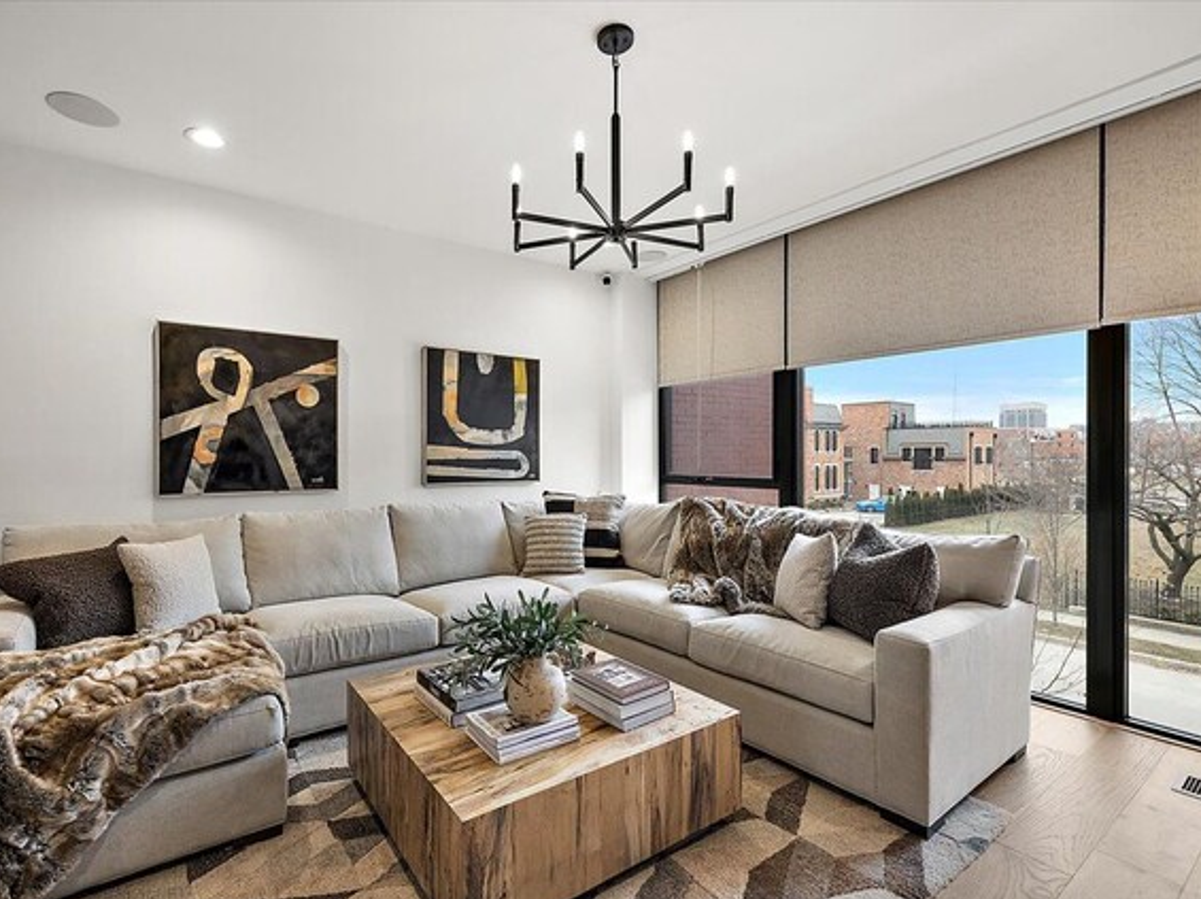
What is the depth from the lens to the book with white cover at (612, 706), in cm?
192.9
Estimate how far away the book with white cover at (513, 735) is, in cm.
177.3
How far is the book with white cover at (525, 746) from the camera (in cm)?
174.3
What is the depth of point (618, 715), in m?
1.91
